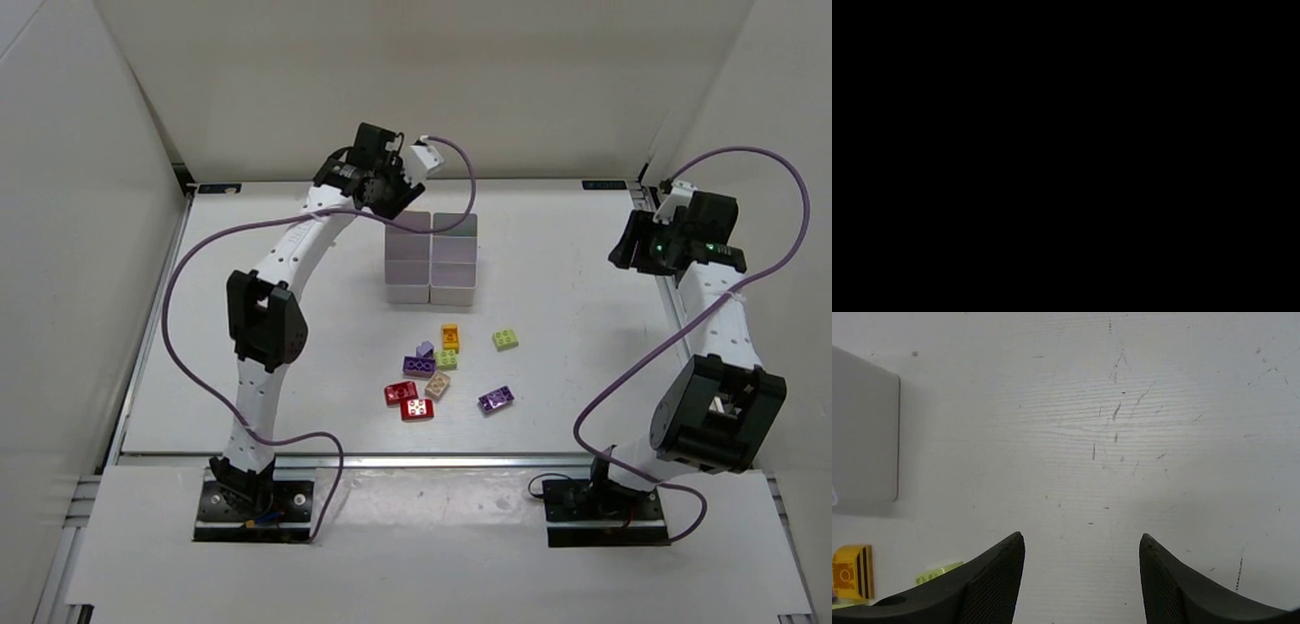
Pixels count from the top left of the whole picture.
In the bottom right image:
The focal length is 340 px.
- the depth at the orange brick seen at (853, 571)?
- 37.1 centimeters
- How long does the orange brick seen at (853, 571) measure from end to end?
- 6.1 centimeters
